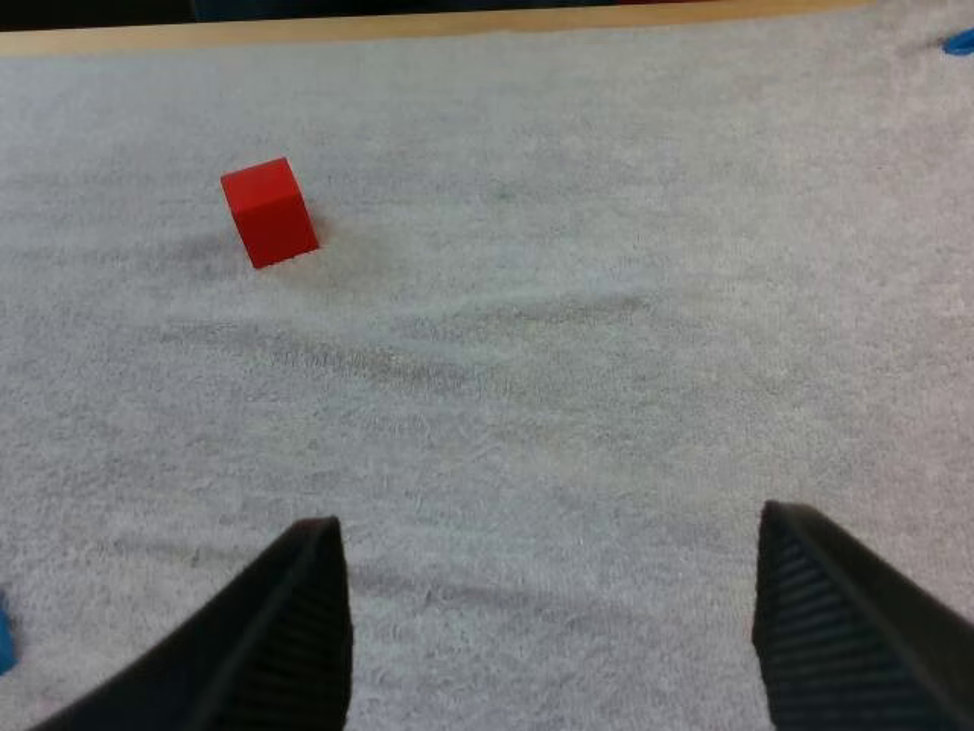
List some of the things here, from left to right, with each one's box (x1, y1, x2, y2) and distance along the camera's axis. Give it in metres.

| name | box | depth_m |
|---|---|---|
| gray cloth | [0, 0, 974, 731] | 0.462 |
| blue object | [0, 608, 17, 676] | 0.367 |
| red cube | [221, 158, 318, 268] | 0.510 |

